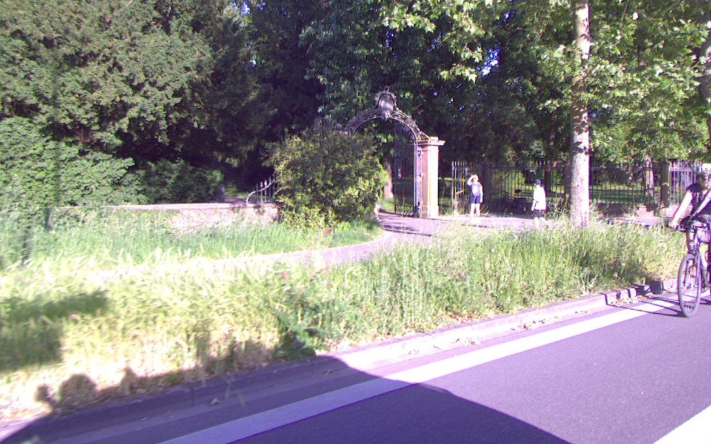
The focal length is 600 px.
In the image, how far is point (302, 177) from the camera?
1906 cm

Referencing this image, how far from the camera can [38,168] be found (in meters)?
21.0

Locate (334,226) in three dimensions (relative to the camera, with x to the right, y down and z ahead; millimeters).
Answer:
(-678, 111, 18741)

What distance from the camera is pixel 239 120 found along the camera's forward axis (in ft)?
83.8

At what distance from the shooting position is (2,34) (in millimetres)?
20658

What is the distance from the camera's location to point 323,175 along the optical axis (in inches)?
741

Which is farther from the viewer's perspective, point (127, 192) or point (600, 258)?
point (127, 192)

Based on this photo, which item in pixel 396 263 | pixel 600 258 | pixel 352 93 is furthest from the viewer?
pixel 352 93

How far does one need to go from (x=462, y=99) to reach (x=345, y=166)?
621 inches

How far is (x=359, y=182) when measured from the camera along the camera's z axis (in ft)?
62.3

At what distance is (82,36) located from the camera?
19.3 metres

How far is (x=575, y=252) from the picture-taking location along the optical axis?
9328 millimetres

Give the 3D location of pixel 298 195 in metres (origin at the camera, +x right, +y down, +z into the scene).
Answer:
(-1.82, -0.79, 18.90)

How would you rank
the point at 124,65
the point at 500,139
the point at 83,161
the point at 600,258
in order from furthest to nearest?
the point at 500,139 > the point at 83,161 > the point at 124,65 > the point at 600,258

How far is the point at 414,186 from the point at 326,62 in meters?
12.4

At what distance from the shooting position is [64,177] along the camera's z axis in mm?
21672

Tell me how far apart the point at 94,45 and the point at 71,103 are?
2.18 meters

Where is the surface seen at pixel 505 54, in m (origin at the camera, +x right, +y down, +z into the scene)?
(11.70, -12.63, 47.01)

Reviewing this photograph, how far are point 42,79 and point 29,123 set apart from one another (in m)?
2.92

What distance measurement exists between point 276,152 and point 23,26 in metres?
9.57

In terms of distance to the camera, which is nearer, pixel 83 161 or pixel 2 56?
pixel 2 56

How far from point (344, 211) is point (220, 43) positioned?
353 inches

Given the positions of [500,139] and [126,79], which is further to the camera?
[500,139]
